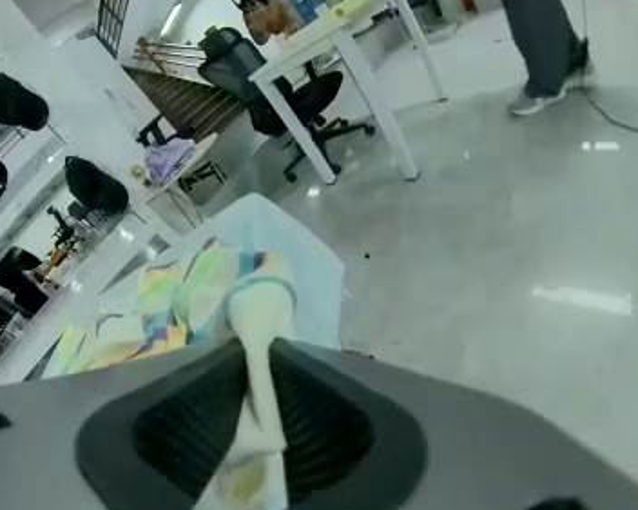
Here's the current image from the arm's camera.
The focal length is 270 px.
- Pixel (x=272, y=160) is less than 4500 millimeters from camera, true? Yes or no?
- Yes
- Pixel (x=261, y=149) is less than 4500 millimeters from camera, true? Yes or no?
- Yes
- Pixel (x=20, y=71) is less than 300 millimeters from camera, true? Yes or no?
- No
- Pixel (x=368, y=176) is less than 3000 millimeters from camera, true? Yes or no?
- Yes
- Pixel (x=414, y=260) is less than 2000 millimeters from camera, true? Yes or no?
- Yes
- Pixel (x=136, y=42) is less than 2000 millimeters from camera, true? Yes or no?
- No
